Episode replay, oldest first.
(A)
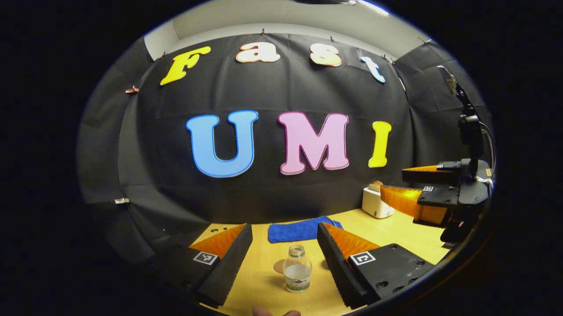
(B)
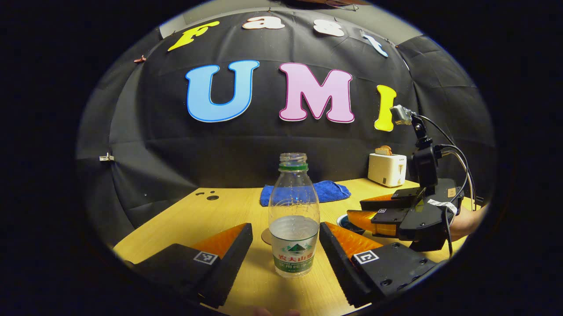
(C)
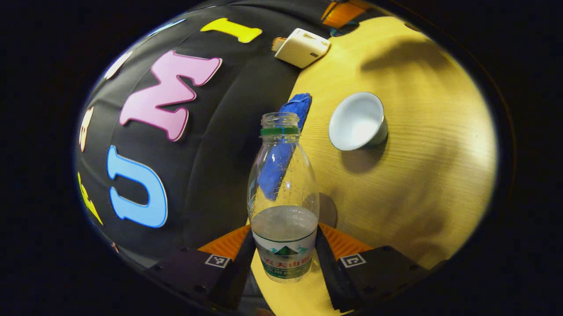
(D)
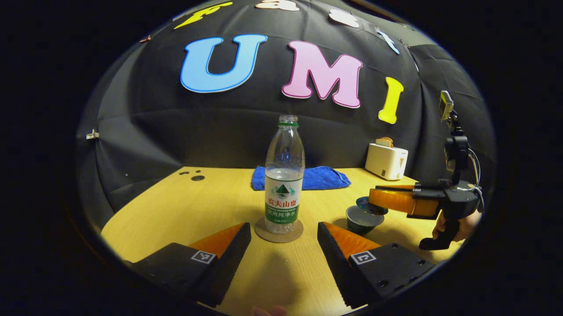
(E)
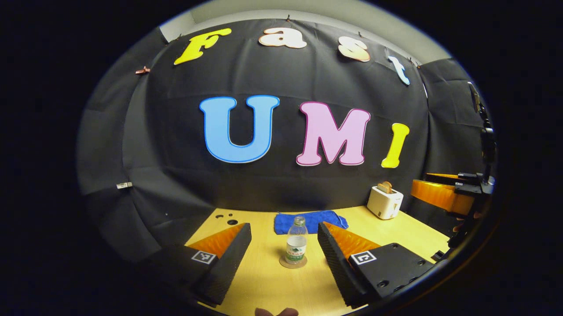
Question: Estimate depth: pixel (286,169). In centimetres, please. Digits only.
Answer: 60.2

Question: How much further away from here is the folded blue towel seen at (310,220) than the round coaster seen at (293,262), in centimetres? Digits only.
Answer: 28.1

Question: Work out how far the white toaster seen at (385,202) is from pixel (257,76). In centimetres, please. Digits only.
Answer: 88.2

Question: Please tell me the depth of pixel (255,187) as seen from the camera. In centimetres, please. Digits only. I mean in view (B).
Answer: 58.0

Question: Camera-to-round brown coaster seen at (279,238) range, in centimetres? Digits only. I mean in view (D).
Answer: 21.1

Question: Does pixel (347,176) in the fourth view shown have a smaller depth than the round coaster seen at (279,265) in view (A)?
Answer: Nope.

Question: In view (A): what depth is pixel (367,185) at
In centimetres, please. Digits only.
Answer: 69.0

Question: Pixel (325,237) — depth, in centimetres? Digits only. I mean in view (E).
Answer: 11.7

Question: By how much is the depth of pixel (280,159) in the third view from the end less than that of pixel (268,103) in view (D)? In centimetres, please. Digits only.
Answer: 35.9

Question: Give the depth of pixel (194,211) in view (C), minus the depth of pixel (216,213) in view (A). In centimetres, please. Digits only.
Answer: -20.1

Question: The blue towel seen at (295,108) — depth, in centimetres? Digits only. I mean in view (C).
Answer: 35.2

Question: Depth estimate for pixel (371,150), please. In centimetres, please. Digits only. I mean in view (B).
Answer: 61.7

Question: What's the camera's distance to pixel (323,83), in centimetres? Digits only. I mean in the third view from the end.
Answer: 29.2

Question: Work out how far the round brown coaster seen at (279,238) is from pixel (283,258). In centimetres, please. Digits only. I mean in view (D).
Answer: 4.7

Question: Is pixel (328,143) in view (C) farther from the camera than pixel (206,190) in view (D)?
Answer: Nope.

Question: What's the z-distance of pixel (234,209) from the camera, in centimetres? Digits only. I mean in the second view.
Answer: 41.5

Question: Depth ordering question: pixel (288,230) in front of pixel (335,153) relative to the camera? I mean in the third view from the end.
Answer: Yep.

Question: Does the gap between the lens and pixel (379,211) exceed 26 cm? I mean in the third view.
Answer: Nope.

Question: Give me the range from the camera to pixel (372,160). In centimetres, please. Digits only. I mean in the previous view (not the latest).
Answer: 58.7

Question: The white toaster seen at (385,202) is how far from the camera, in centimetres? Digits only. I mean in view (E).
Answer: 55.8

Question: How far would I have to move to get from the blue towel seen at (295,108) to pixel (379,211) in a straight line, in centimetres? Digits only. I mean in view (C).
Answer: 33.0

